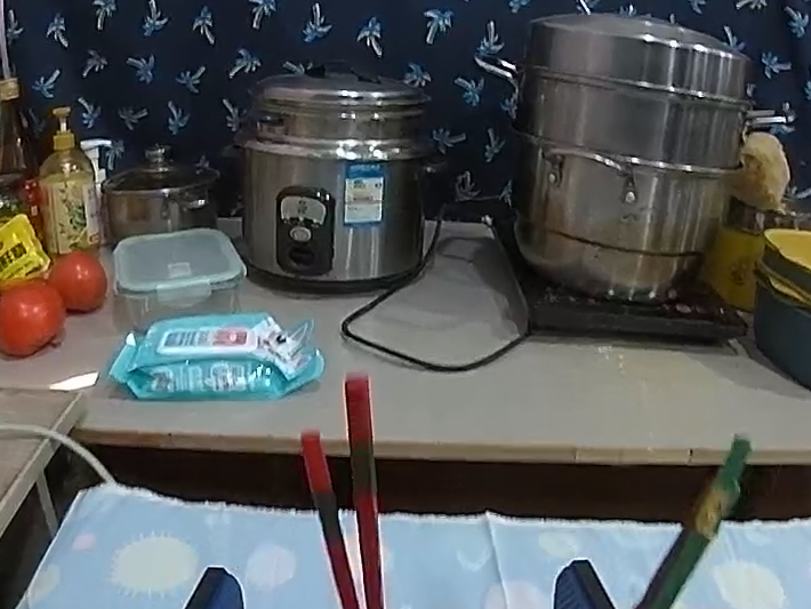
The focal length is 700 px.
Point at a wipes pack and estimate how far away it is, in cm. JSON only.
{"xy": [217, 355], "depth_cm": 63.9}
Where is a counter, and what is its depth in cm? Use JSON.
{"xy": [508, 407], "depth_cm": 66.3}
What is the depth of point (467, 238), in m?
1.12
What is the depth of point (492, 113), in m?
1.04
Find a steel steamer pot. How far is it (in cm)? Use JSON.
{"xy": [634, 155], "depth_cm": 69.5}
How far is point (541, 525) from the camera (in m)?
0.55
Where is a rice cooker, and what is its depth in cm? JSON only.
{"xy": [337, 195], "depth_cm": 79.9}
